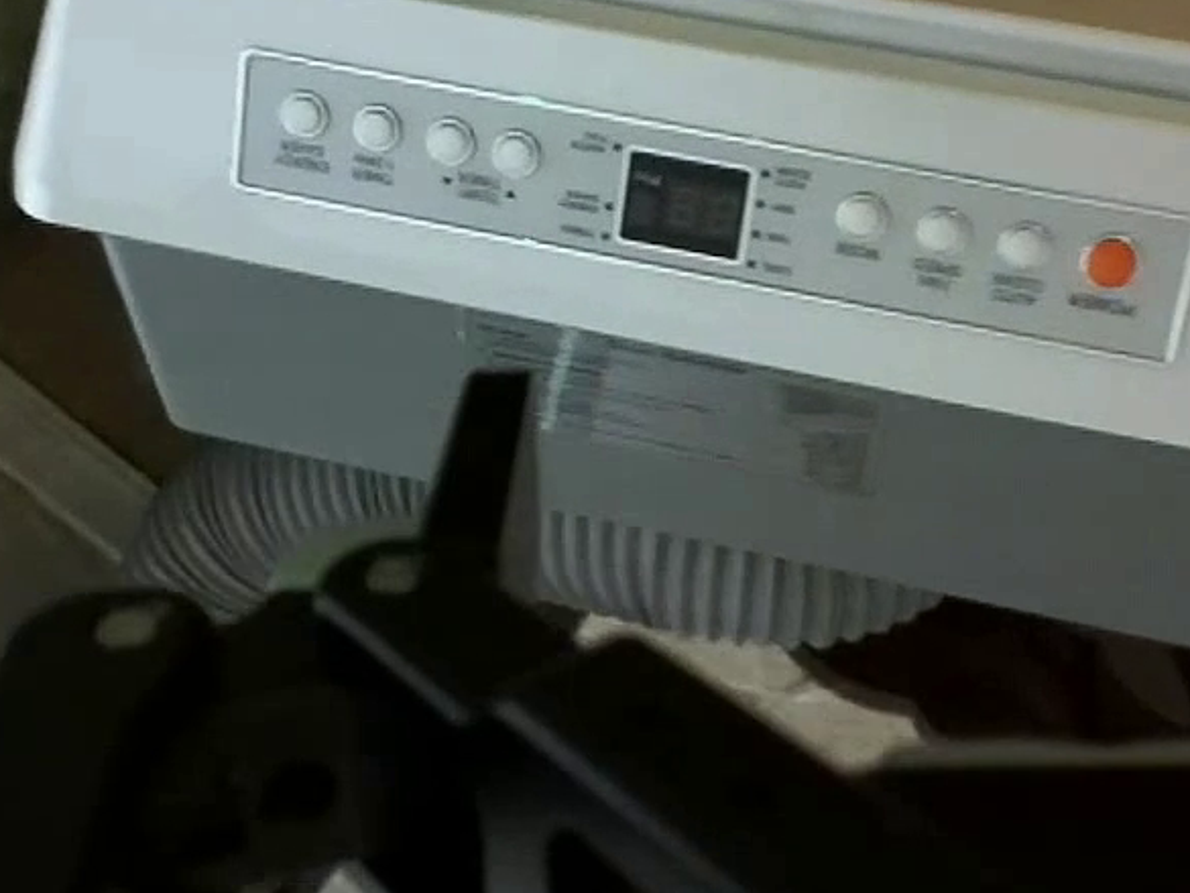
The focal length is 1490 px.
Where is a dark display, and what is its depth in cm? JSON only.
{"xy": [684, 206], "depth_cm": 48.3}
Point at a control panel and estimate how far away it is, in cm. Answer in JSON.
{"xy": [810, 228], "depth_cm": 47.8}
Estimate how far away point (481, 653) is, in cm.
10.3
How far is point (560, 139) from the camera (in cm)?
48.4
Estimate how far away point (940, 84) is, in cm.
45.4
